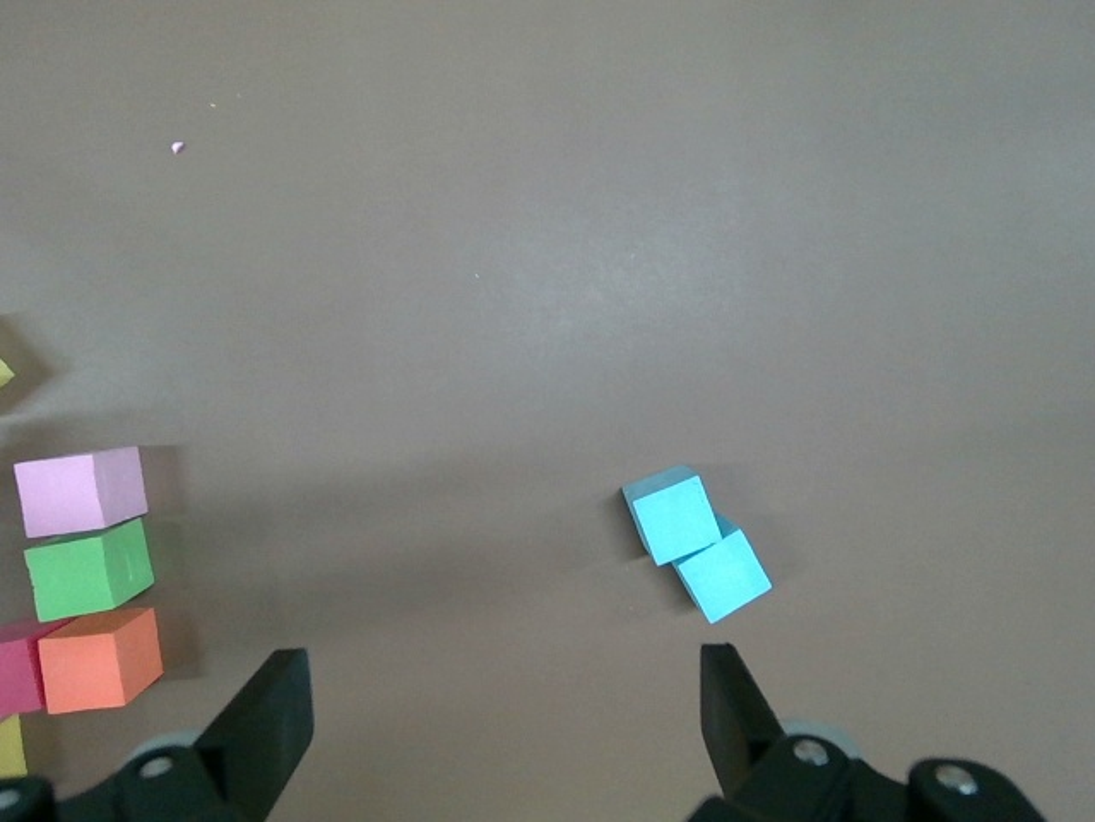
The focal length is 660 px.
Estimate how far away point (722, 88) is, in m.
0.57
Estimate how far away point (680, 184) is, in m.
0.58
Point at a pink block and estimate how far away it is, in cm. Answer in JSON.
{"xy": [81, 492], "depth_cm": 50.8}
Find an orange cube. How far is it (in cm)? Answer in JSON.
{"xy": [100, 660], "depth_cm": 52.2}
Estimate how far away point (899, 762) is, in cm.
62.9
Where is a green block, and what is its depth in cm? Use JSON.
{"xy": [93, 572], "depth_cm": 51.6}
